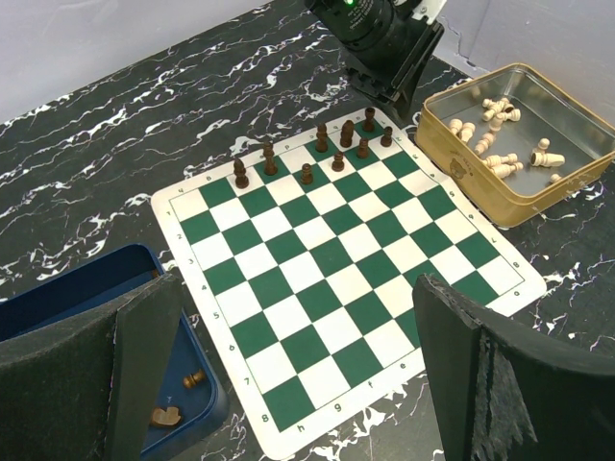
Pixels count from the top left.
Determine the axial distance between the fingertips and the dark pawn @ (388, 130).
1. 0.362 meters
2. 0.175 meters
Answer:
1.
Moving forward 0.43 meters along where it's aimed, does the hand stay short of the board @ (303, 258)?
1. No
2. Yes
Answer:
1.
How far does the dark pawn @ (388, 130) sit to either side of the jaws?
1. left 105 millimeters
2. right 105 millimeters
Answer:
2.
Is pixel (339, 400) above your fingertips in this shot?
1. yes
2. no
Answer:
2.
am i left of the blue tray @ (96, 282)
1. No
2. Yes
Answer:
1.
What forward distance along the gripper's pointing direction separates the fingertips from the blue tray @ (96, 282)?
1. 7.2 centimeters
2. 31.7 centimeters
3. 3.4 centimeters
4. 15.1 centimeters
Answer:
4.
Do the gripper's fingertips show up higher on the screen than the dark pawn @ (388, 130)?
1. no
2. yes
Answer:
1.
